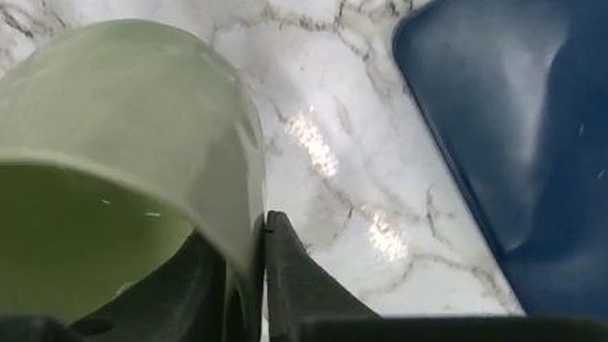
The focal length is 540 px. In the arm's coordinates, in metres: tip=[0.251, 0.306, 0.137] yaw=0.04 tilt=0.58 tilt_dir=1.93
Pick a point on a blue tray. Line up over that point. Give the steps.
Blue tray: at (554, 72)
Where the gripper would land: (306, 112)
Error right in the picture ≈ 0.107 m
Error up in the picture ≈ 0.024 m
Picture right, in the arm's axes = (cos(yaw), sin(yaw)) = (cos(0.04), sin(0.04)) = (0.999, 0.040)
Picture up, in the arm's axes = (-sin(yaw), cos(yaw)) = (-0.040, 0.999)
Move = error right * picture right + error up * picture up = 0.107 * (0.999, 0.040) + 0.024 * (-0.040, 0.999) = (0.106, 0.028) m
Goal = tip + move = (0.251, 0.306) + (0.106, 0.028) = (0.357, 0.334) m
Distance to move = sqrt(0.106^2 + 0.028^2) = 0.110 m
Lined up to begin with (within 0.02 m)? 0.110 >= 0.02, so no
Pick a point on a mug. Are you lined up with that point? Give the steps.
Mug: at (48, 192)
Where the gripper would land: (306, 112)
Error right in the picture ≈ -0.063 m
Error up in the picture ≈ 0.003 m
Picture right, in the arm's axes = (cos(yaw), sin(yaw)) = (cos(0.04), sin(0.04)) = (0.999, 0.040)
Picture up, in the arm's axes = (-sin(yaw), cos(yaw)) = (-0.040, 0.999)
Move = error right * picture right + error up * picture up = -0.063 * (0.999, 0.040) + 0.003 * (-0.040, 0.999) = (-0.063, 0.000) m
Goal = tip + move = (0.251, 0.306) + (-0.063, 0.000) = (0.188, 0.306) m
Distance to move = sqrt((-0.063)^2 + 0.000^2) = 0.063 m
Lined up (within 0.02 m)? 0.063 >= 0.02, so no
